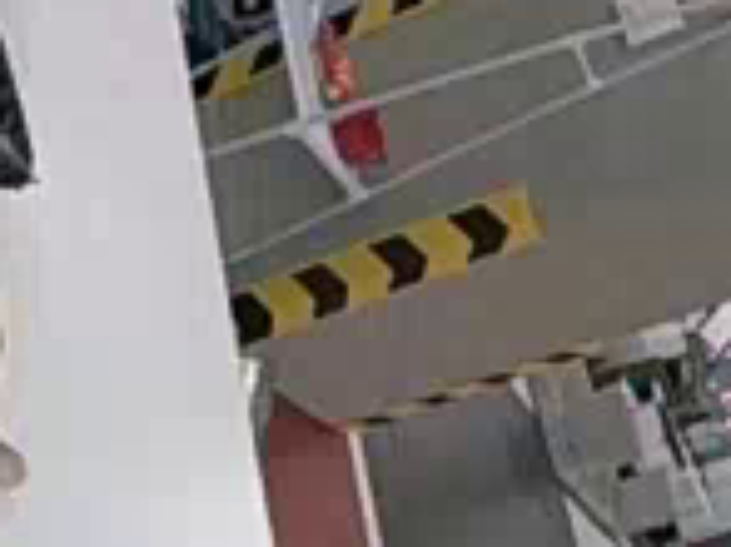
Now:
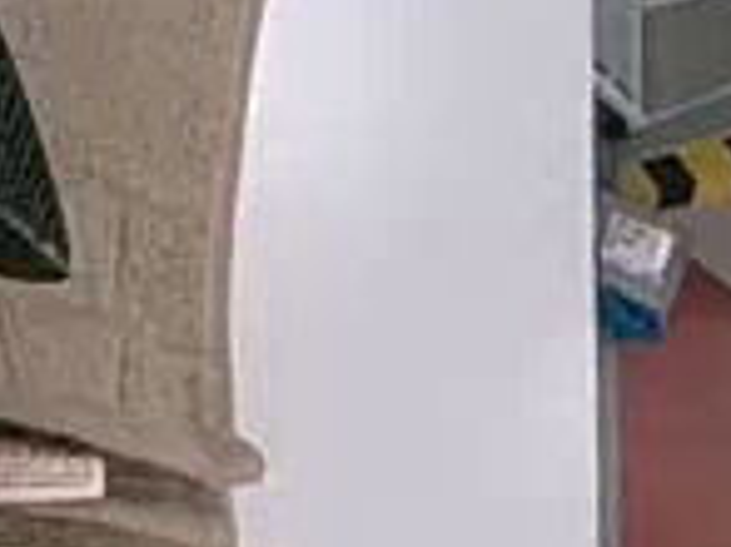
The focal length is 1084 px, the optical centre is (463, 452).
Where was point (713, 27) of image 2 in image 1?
[267, 174]
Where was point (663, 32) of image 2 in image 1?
[227, 180]
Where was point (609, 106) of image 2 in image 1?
hidden
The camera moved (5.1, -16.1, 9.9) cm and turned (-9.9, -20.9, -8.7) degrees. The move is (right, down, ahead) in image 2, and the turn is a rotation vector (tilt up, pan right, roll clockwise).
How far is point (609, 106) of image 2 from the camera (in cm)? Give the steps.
In image 1: hidden, so can't triangulate
Estimated depth ≈ 227.4 cm
